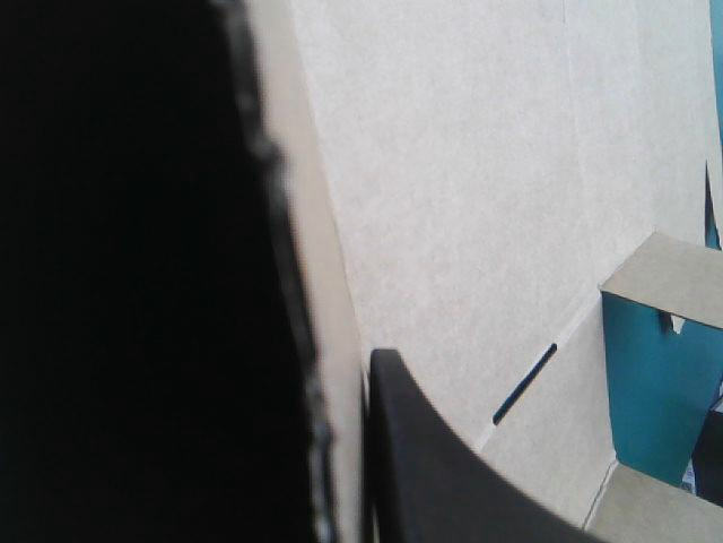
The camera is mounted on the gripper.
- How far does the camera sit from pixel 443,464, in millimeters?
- 75 millimeters
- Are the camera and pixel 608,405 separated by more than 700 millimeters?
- No
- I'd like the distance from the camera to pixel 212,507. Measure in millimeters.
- 65 millimeters
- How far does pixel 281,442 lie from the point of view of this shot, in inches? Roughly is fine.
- 3 inches
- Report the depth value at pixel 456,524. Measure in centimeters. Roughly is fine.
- 6 centimeters
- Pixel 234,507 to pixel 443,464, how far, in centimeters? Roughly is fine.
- 3 centimeters
